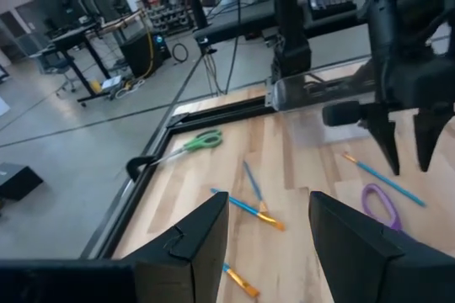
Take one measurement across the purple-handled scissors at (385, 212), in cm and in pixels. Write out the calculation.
Physical size ≈ 8.2 cm
Edge pixels: (363, 190), (401, 229)
Size in pixels = √((401 − 363)² + (229 − 190)²) = 54 px
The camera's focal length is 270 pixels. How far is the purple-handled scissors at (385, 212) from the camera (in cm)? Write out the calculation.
Distance from the camera = focal length × physical size ÷ size in pixels = 270 × 8.2 ÷ 54 = 41.0 cm
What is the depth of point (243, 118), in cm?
74.0
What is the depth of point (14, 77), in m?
5.213
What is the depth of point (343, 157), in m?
0.513
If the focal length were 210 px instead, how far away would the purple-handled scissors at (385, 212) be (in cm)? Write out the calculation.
Distance from the camera = focal length × physical size ÷ size in pixels = 210 × 8.2 ÷ 54 = 31.9 cm
